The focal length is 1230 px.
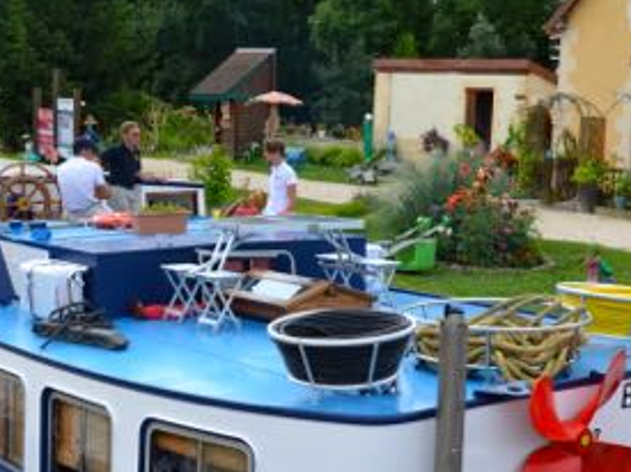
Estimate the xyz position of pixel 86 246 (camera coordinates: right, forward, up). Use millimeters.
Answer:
(-1484, 7920, -65)

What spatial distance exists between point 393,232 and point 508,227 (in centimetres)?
169

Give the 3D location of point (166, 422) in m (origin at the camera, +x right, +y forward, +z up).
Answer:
(-0.76, 6.22, -0.95)

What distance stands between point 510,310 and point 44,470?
111 inches

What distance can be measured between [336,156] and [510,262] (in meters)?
16.7

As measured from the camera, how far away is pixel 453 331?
18.0 ft

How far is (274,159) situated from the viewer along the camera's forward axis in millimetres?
10679

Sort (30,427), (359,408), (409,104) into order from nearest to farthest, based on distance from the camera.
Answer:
(359,408) → (30,427) → (409,104)

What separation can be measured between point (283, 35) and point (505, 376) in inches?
1856

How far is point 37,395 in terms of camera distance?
705cm

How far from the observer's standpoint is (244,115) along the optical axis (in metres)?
35.7

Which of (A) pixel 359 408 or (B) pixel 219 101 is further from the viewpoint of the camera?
(B) pixel 219 101

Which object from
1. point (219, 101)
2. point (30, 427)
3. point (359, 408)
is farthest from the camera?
point (219, 101)

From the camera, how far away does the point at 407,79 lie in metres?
30.9

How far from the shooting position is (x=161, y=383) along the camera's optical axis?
634 cm

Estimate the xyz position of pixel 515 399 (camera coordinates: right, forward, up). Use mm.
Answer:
(991, 6158, -817)

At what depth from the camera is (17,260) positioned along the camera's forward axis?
8562 millimetres

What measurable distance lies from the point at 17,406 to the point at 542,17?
37465 millimetres

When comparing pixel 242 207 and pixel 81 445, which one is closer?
pixel 81 445

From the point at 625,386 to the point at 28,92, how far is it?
26.2 m

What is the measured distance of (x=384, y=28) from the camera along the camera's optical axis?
44661 mm

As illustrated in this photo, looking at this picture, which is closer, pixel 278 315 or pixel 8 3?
pixel 278 315

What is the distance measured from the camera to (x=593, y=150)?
25824 mm
